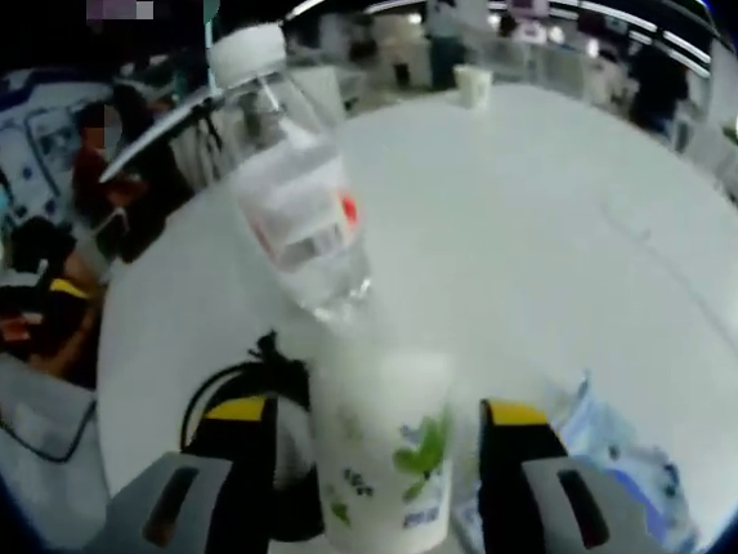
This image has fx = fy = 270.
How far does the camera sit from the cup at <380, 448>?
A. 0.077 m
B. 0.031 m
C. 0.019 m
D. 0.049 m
A
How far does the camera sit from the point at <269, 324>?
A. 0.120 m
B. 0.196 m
B
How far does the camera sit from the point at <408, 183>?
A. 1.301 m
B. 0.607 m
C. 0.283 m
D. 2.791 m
C
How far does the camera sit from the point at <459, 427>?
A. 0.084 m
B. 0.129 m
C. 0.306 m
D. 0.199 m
B
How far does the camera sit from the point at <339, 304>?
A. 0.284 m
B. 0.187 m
B
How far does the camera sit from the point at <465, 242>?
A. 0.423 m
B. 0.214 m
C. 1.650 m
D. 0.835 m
B
